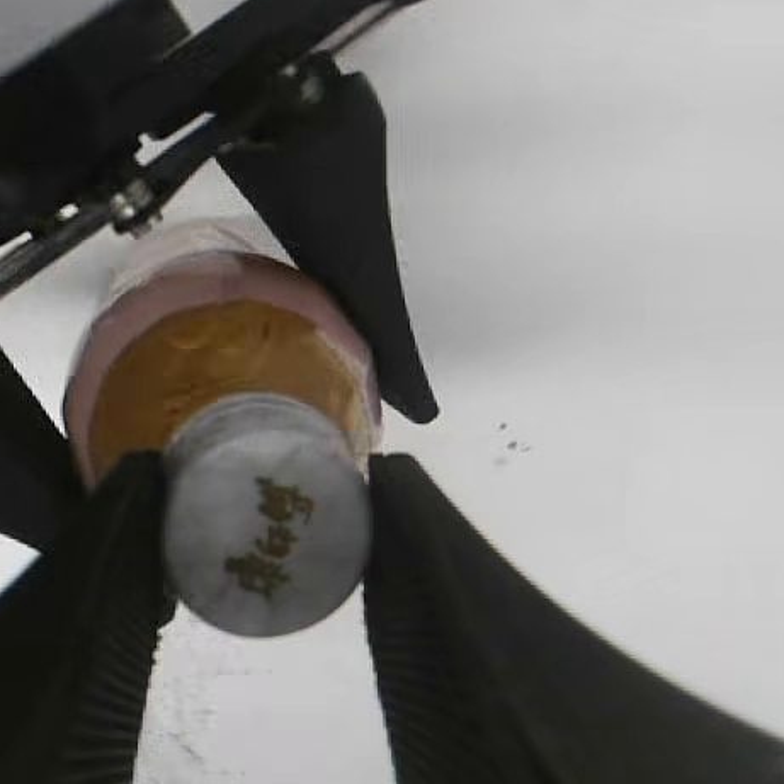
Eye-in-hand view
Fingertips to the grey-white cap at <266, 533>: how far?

About 1.4 cm.

